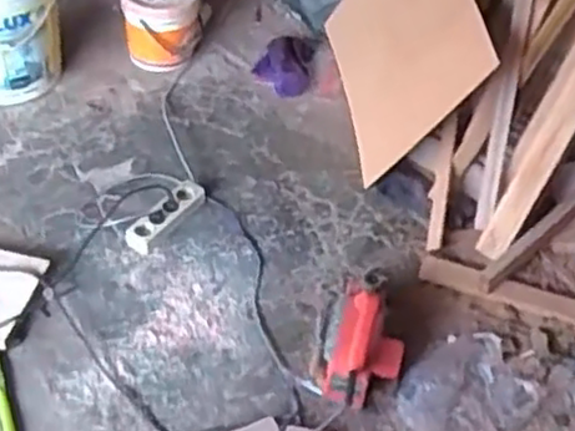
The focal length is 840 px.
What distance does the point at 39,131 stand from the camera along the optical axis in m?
1.995

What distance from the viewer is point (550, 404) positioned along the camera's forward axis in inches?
63.45

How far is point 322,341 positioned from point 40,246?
0.620 m

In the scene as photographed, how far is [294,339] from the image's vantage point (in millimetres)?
1671

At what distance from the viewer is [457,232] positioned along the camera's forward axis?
1.874 meters

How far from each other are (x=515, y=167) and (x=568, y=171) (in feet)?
0.456

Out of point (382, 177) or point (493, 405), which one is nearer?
point (493, 405)

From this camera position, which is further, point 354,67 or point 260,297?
point 354,67

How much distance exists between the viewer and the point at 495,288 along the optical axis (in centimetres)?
177.7

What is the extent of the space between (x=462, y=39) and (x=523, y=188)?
0.360m

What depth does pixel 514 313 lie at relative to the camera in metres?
1.741

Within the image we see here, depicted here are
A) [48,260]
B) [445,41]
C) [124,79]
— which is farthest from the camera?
[124,79]

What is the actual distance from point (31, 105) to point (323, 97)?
72.8 cm

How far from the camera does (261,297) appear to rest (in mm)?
1729

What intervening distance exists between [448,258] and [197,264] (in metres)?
0.535

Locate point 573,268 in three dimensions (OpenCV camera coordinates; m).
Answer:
(0.602, 0.110, 1.803)

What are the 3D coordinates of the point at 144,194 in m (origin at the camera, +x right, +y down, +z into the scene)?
(-0.307, -0.045, 1.800)

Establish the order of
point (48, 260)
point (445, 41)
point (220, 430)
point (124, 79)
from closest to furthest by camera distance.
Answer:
point (220, 430) → point (48, 260) → point (445, 41) → point (124, 79)

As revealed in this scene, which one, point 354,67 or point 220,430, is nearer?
point 220,430

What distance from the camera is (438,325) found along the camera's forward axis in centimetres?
168.0

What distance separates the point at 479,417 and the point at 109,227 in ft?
2.671

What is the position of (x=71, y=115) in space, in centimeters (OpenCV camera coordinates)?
(-52.6, -24.5, 203.4)

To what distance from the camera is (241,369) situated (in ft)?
5.279
